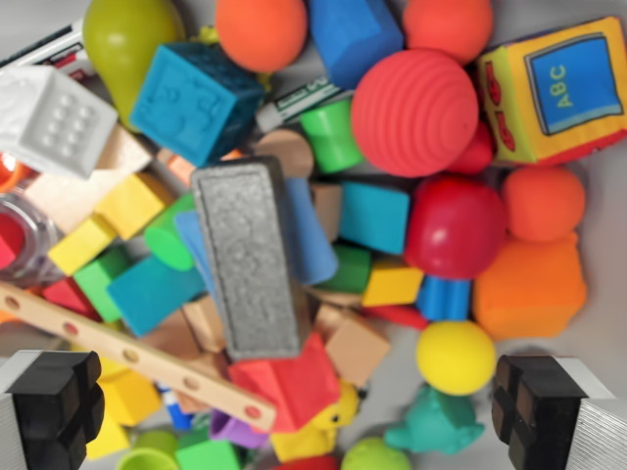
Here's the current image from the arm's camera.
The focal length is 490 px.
Query: Along the viewing direction, how far away is the surface at (611,165)? Use a full sentence.
Result: From the viewpoint of this photo, the surface at (611,165) is 369 millimetres away.
Query: Okay, the surface at (561,199) versus the surface at (387,407): which one's closer to the camera? Use a full sentence.
Result: Of the surface at (387,407) and the surface at (561,199), the one nearer the lens is the surface at (561,199).
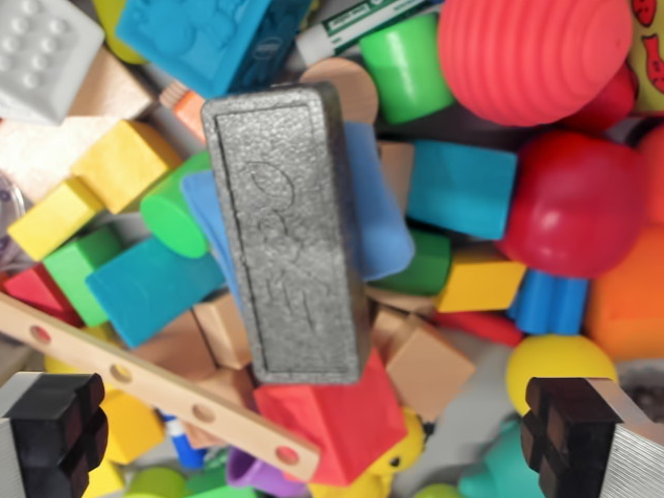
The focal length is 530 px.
Query: Along the viewing direction, how far away is the surface at (54,254)? Use a full sentence.
Result: From the viewpoint of this photo, the surface at (54,254) is 282 millimetres away.
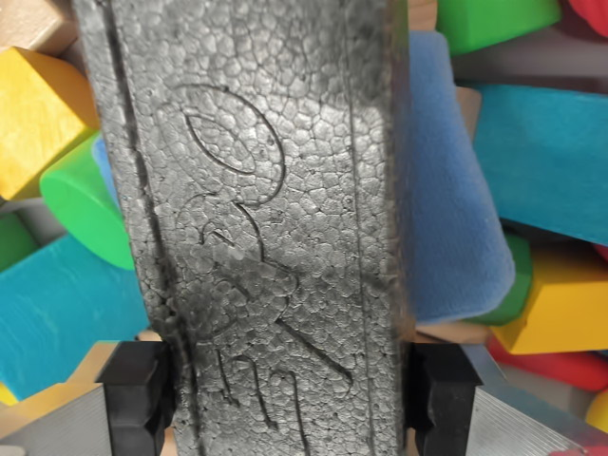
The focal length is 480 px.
Query: Along the viewing direction, how far away is the surface at (184,206)? Use a full sentence.
Result: From the viewpoint of this photo, the surface at (184,206) is 103 millimetres away.
